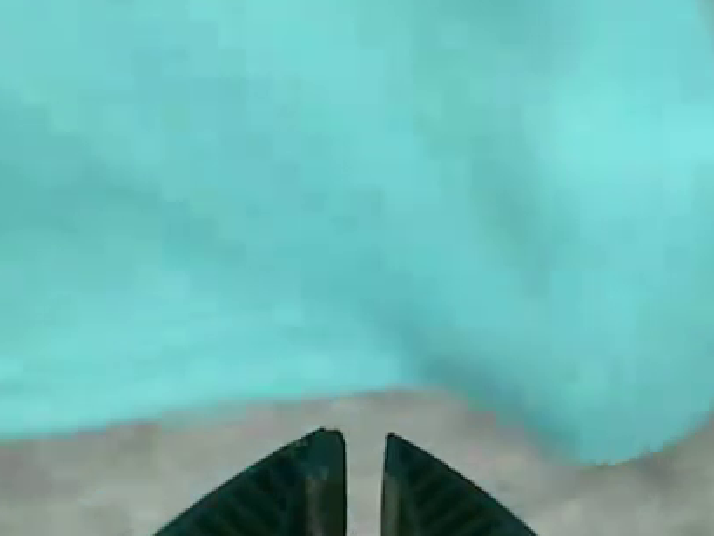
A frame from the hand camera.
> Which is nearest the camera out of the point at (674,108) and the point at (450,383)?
That's the point at (674,108).
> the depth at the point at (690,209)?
About 13.0 centimetres.
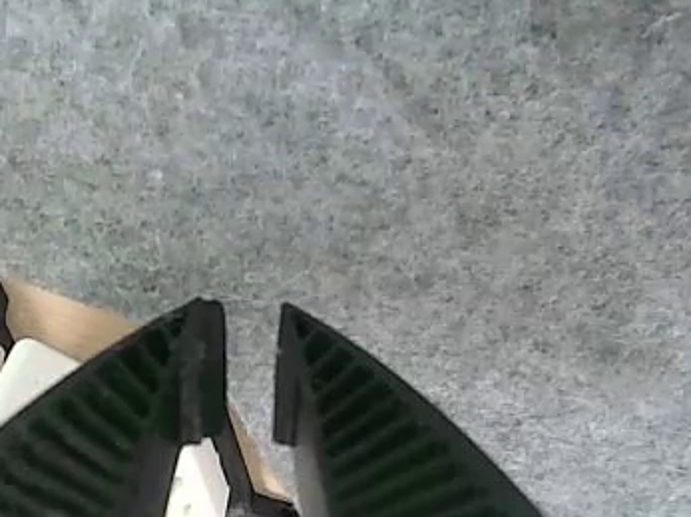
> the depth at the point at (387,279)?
About 21.4 centimetres.
